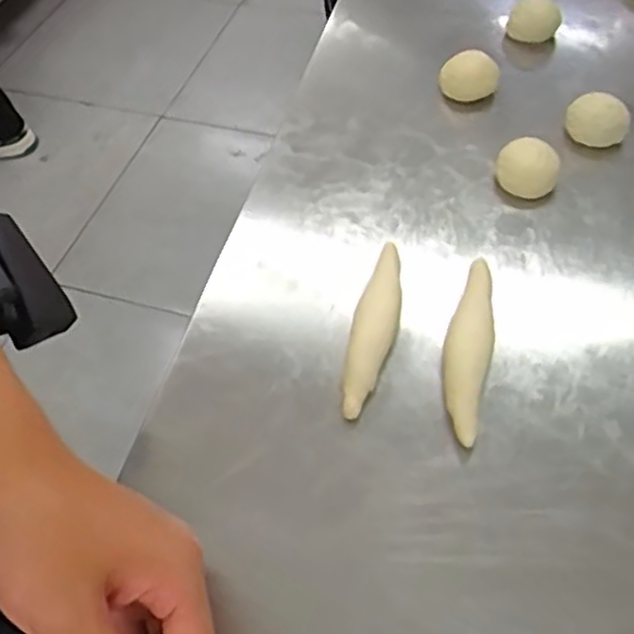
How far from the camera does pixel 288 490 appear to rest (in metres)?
0.40

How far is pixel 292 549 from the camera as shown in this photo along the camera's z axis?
0.38 m

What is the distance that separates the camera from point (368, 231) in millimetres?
507

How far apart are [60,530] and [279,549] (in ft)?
0.43

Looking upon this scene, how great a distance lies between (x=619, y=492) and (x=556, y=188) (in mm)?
241

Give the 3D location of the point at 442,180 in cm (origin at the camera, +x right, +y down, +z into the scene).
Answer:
(10.0, -10.8, 52.8)

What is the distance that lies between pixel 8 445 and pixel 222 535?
13.8 centimetres

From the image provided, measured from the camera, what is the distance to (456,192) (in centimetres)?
51.4

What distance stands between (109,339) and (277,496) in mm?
1106

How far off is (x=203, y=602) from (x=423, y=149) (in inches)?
15.34

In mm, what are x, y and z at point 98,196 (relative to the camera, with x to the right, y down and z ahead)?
(-579, -322, 1773)

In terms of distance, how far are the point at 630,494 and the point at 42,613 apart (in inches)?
12.00

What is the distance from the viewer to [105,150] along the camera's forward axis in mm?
1866

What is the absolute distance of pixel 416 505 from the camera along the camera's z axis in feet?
1.25

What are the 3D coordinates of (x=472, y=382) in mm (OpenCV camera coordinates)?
(94, 39, 410)

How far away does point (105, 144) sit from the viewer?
187.1 centimetres

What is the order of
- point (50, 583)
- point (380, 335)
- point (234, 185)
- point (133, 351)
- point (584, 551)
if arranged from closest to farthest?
point (50, 583) < point (584, 551) < point (380, 335) < point (133, 351) < point (234, 185)

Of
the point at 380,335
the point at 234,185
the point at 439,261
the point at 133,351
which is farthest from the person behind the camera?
the point at 234,185

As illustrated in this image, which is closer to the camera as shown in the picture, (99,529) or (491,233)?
(99,529)

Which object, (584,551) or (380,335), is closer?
(584,551)

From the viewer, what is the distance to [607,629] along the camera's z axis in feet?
1.13

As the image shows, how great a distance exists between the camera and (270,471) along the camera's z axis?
1.327 ft
